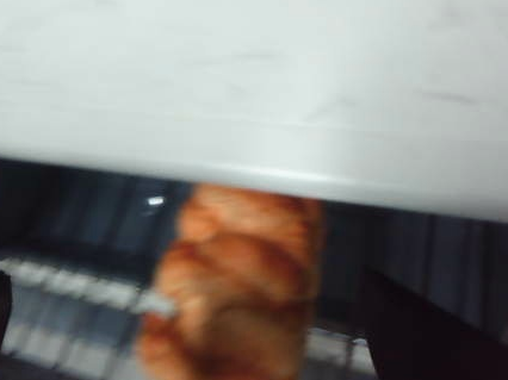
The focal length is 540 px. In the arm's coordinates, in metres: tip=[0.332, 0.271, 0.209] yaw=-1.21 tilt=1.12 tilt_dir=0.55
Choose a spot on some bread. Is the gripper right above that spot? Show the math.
Bread: pixel (235, 292)
Where the gripper would land: (258, 375)
Offset right in the image ≈ -0.002 m
Offset up in the image ≈ 0.023 m
Image right, in the arm's axes = (cos(yaw), sin(yaw)) = (cos(-1.21), sin(-1.21)) = (0.353, -0.936)
Image up, in the arm's axes = (-sin(yaw), cos(yaw)) = (0.936, 0.353)
Move = offset right × image right + offset up × image up = -0.002 × (0.353, -0.936) + 0.023 × (0.936, 0.353) = (0.021, 0.010) m
Goal = tip + move = (0.332, 0.271) + (0.021, 0.010) = (0.353, 0.281) m
Length of the move = √(0.021² + 0.010²) = 0.023 m
Lined up (within 0.02 m)? 0.023 ≥ 0.02, so no
